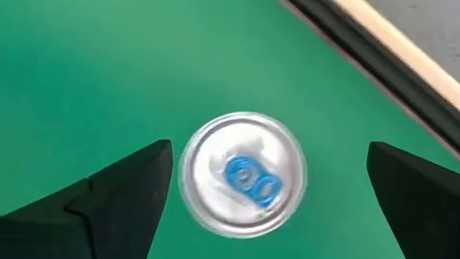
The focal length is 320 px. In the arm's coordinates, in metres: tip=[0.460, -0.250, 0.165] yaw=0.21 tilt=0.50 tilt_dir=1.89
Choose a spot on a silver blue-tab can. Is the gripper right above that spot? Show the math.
Silver blue-tab can: at (242, 178)
Spot straight below the gripper: (269, 152)
Offset right in the image: about -0.012 m
Offset up in the image: about -0.011 m
Image right, in the arm's axes = (cos(yaw), sin(yaw)) = (cos(0.21), sin(0.21)) = (0.978, 0.208)
Image up, in the arm's axes = (-sin(yaw), cos(yaw)) = (-0.208, 0.978)
Move = offset right * image right + offset up * image up = -0.012 * (0.978, 0.208) + (-0.011) * (-0.208, 0.978) = (-0.009, -0.013) m
Target = tip + move = (0.460, -0.250) + (-0.009, -0.013) = (0.451, -0.263) m
Distance to move = sqrt((-0.009)^2 + (-0.013)^2) = 0.016 m
Lined up (within 0.02 m)? 0.016 < 0.02, so yes
